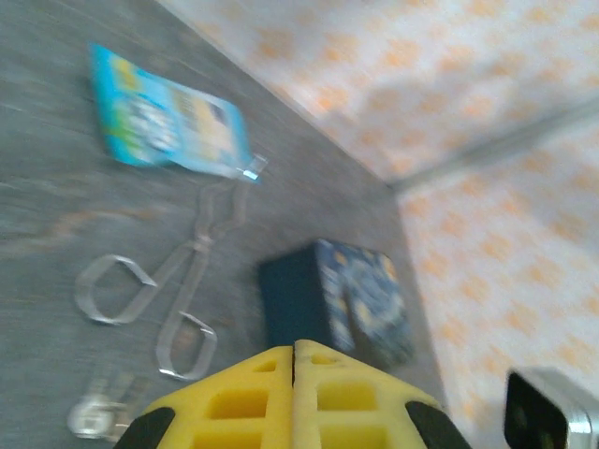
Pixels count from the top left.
Query: distance camera the point at (315, 398)
Result: 6.6 centimeters.
Query: distance camera the point at (324, 137)
Result: 61.7 centimeters.
Query: distance camera the point at (124, 412)
Result: 22.1 centimeters.
Query: distance camera the point at (332, 375)
Result: 7.2 centimeters.
Query: distance camera the point at (502, 50)
Result: 55.6 centimeters.
Query: distance camera the point at (125, 188)
Result: 27.5 centimeters.
